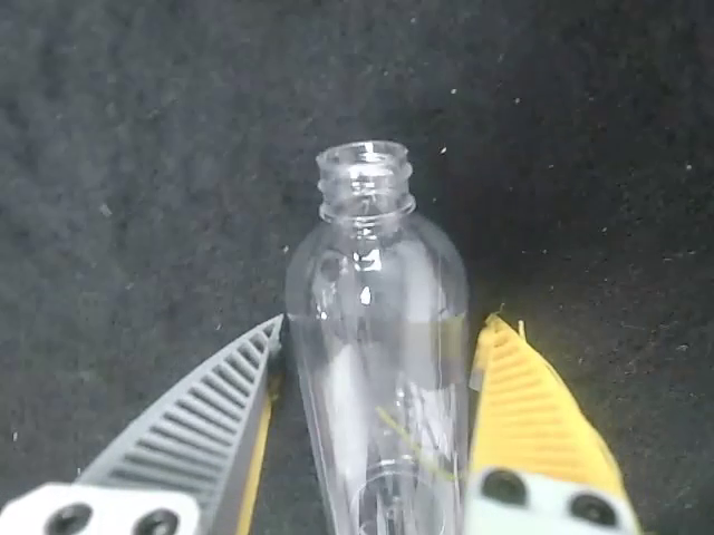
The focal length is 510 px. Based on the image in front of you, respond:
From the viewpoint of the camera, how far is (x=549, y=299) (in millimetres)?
139

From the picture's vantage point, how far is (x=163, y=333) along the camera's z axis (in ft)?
0.461

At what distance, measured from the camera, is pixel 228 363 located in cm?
10.9

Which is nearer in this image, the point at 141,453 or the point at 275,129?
the point at 141,453

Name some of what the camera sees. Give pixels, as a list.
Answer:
- clear uncapped bottle [375,279]

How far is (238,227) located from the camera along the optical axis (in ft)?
0.417

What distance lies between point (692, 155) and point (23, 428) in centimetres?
20.1

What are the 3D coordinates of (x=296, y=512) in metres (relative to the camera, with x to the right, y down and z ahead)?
(-0.016, 0.085, 0.172)

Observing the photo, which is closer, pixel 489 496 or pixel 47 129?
pixel 489 496

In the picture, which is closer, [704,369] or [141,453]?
[141,453]

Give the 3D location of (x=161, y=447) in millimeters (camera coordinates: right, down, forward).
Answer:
(-32, 32, 87)

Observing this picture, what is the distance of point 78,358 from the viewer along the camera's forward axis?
0.144 meters

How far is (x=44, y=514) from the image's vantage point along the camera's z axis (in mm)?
69

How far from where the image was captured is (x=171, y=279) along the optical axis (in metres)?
0.133

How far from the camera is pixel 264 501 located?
170mm

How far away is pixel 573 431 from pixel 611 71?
0.079 m

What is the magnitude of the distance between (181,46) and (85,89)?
0.024 meters

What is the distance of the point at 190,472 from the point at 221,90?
7.9cm
